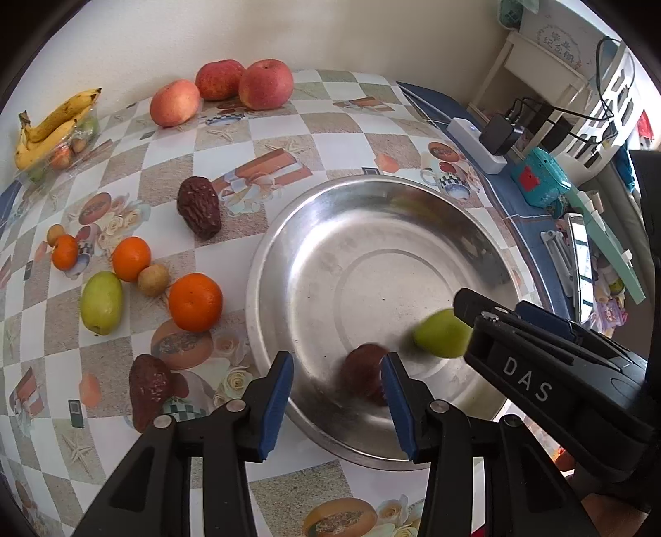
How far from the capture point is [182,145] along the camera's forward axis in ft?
0.739

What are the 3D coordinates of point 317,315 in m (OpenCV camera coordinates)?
(-0.013, 0.019, 0.190)

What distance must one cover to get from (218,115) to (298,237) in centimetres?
25.1

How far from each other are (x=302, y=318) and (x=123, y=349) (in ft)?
0.504

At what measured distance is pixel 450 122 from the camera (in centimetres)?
34.8

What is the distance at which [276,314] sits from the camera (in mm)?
170

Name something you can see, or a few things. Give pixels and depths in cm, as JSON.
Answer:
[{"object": "blurred dark red date", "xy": [364, 372], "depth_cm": 15.7}, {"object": "steel basin", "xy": [314, 231], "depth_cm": 20.5}, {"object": "blurred green fruit", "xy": [440, 333], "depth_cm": 17.1}]

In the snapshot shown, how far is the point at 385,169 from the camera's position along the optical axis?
264 millimetres

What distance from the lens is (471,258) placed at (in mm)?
230

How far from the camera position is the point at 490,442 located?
0.195 ft

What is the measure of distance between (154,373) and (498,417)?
25.0cm

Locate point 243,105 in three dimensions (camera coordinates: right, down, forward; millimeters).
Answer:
(-134, -273, 284)

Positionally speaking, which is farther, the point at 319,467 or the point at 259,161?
the point at 259,161

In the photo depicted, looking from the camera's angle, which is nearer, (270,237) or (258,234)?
(270,237)

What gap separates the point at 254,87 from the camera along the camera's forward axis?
0.779 ft

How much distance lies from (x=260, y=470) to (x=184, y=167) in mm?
289

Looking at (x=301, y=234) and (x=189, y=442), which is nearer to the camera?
(x=189, y=442)

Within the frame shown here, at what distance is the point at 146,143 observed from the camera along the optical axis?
221 mm
